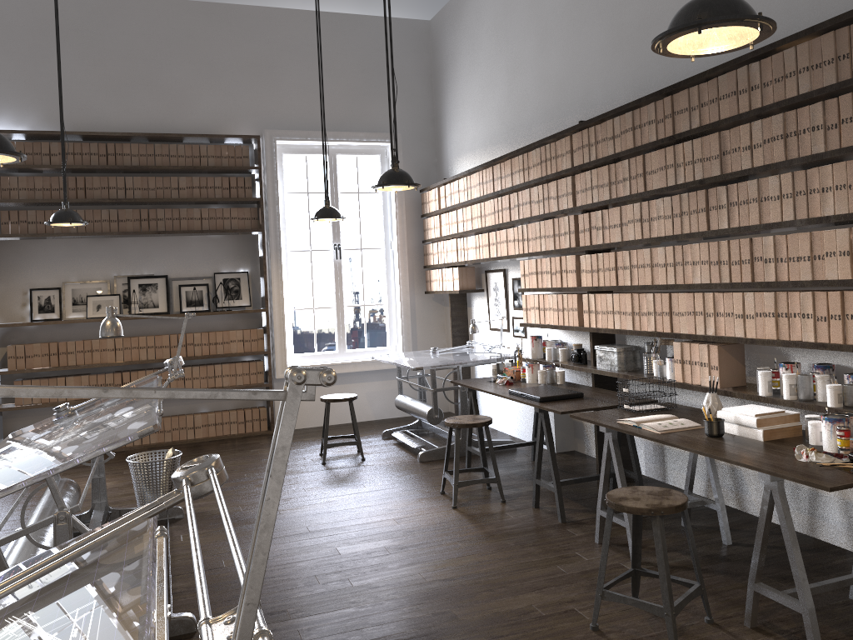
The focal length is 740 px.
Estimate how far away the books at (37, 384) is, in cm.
683.6
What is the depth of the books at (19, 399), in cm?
678.3
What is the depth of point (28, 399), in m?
6.774
